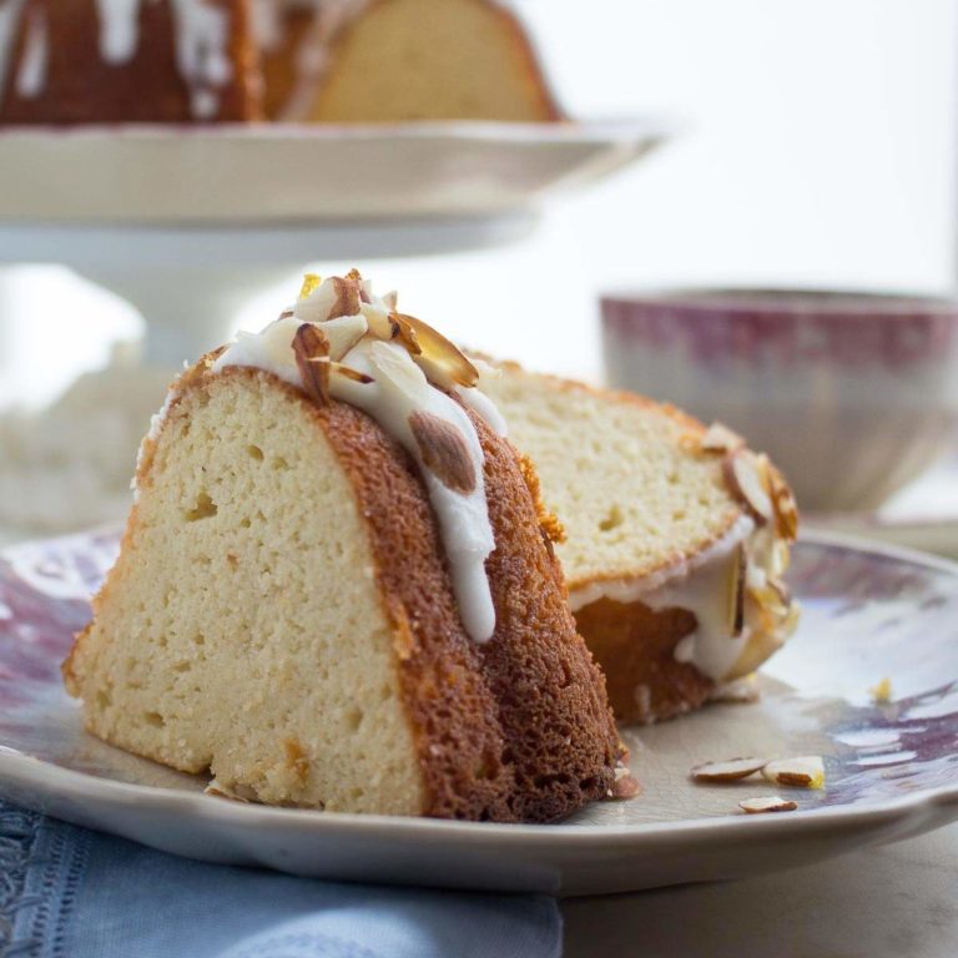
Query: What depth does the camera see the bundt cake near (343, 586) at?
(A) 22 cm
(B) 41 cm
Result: B
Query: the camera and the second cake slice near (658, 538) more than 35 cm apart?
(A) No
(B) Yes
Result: B
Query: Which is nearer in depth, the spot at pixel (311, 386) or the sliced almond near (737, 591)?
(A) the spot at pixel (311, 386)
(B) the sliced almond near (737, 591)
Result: A
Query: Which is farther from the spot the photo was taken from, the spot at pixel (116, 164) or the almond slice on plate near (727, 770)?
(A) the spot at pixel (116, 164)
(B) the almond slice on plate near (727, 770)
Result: A
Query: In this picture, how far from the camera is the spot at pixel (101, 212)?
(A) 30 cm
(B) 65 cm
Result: B
